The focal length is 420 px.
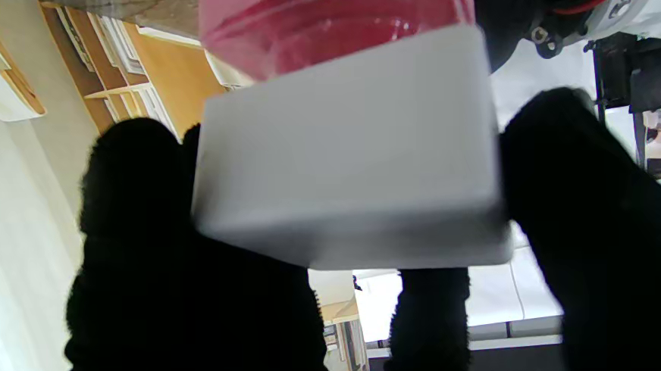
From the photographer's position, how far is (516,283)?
1641 millimetres

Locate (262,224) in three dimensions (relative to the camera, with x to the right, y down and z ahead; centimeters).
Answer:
(-1.3, 0.8, 8.0)

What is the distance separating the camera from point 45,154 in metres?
0.363

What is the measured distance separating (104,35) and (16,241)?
29.1 cm

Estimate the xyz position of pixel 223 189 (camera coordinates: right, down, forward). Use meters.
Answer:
(-0.022, 0.001, 0.084)

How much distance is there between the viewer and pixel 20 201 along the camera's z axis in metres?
0.327

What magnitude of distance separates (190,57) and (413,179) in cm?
62.9

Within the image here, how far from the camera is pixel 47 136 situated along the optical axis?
37.2 cm

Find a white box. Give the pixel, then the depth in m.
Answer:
(354, 166), 0.076 m

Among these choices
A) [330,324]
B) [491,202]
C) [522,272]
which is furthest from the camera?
[522,272]

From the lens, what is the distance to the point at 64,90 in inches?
16.17

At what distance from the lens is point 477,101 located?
76 mm

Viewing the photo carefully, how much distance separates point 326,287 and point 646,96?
3.922m

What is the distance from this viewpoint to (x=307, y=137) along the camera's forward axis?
3.20 inches

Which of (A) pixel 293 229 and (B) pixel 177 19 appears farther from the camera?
(B) pixel 177 19

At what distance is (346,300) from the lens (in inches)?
37.61

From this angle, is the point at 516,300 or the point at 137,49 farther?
the point at 516,300

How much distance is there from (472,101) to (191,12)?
1.839ft
